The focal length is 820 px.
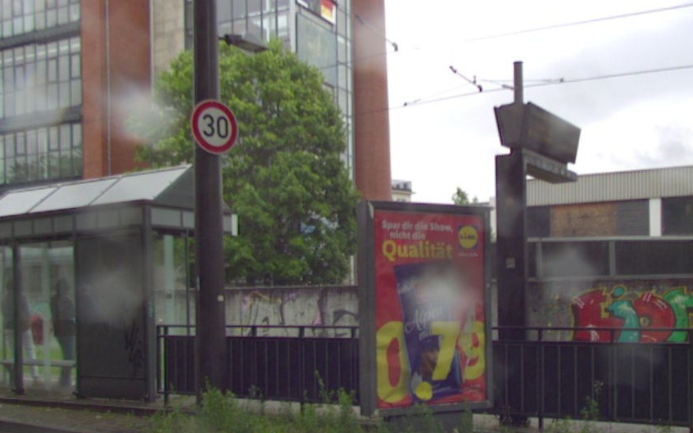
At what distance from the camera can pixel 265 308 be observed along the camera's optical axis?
21302 mm

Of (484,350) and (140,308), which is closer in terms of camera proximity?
(484,350)

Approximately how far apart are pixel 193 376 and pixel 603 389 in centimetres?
504

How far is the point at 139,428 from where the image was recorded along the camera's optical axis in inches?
360

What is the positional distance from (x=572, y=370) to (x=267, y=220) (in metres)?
24.9

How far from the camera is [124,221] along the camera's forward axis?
35.7ft

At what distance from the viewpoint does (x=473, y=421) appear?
22.6ft

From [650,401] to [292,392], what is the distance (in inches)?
156

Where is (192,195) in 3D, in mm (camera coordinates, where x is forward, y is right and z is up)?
(11267, -2076, 265)

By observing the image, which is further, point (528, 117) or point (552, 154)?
point (552, 154)

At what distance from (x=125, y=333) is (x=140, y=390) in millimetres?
735

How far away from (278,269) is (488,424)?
25712 millimetres

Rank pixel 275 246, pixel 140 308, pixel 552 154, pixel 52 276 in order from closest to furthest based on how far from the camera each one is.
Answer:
1. pixel 552 154
2. pixel 140 308
3. pixel 52 276
4. pixel 275 246

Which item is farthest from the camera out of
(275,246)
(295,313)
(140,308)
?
(275,246)

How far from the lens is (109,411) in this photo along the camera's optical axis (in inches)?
415

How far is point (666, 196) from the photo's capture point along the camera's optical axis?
22508mm

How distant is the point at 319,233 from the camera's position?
33511 millimetres

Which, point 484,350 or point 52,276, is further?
point 52,276

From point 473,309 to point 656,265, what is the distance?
1050 cm

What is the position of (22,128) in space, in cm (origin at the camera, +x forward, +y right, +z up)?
(4118, -1567, 407)

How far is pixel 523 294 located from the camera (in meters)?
7.88

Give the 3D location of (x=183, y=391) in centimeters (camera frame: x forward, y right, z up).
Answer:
(987, -197, -207)

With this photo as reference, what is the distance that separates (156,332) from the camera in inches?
413
